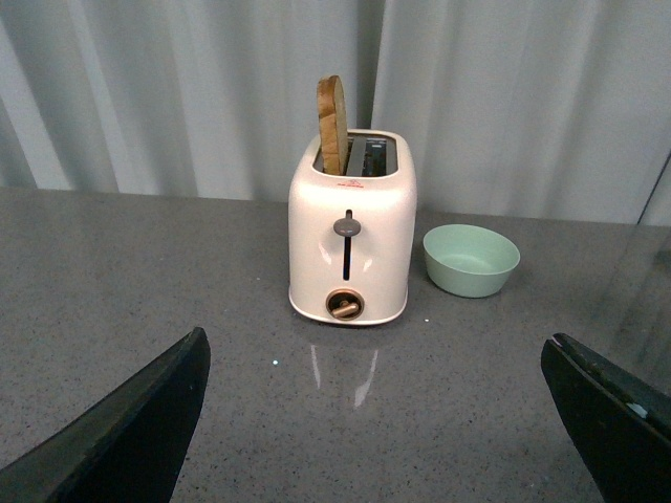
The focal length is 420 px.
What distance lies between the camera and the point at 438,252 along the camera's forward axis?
22.56 inches

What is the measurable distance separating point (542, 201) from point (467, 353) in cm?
40.5

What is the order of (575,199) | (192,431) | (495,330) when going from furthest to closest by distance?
(575,199), (495,330), (192,431)

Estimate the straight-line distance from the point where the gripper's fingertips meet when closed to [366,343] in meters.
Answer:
0.349

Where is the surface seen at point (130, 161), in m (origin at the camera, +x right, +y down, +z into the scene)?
(-0.350, -0.164, 0.711)

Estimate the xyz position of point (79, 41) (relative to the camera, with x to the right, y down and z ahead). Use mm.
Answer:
(-371, -313, 601)

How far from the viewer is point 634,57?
0.571 metres

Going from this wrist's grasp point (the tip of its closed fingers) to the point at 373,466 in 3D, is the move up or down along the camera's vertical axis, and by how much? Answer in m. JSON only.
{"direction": "down", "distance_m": 0.141}

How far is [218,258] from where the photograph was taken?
581mm

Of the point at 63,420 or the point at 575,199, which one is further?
the point at 575,199

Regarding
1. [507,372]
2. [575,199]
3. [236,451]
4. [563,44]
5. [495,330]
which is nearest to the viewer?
[236,451]

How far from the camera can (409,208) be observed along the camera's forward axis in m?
0.389

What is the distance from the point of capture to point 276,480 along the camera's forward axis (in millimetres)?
313

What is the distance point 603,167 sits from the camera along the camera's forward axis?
2.166 feet

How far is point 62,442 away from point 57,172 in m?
0.830

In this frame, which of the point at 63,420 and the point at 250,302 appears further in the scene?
the point at 250,302

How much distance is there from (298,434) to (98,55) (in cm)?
60.2

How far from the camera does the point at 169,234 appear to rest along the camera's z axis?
2.101 feet

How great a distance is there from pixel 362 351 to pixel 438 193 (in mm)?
386

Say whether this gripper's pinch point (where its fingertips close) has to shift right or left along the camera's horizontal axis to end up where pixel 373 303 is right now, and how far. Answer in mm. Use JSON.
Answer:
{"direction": "right", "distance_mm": 30}

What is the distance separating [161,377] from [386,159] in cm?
41.3

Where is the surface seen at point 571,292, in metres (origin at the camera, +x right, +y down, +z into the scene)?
(0.302, 0.045, 0.531)

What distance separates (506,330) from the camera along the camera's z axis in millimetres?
464

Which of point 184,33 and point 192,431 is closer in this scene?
point 192,431

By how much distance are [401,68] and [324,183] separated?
0.307m

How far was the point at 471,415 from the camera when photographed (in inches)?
14.41

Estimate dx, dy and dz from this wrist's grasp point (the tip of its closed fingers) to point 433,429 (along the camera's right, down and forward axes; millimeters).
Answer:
(75, 124, 252)
